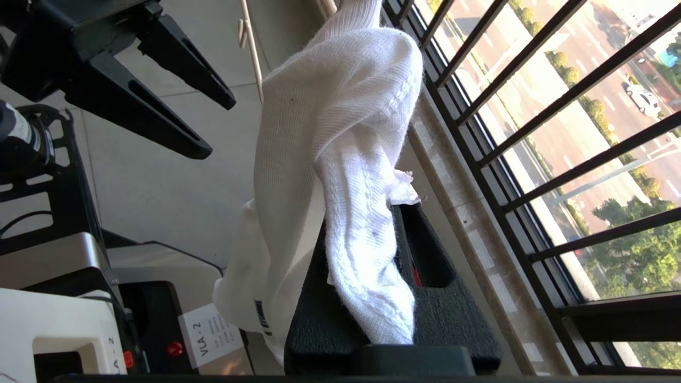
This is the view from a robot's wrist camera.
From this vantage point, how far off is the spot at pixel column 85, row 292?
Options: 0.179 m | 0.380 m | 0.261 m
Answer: 0.380 m
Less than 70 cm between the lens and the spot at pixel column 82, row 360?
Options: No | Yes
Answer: Yes
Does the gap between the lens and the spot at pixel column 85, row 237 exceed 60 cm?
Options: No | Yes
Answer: No
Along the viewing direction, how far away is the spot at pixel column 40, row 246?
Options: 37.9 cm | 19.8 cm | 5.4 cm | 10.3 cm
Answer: 37.9 cm
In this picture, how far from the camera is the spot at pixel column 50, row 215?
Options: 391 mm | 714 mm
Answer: 391 mm
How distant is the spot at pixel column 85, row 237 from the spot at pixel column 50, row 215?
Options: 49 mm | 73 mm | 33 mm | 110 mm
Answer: 49 mm
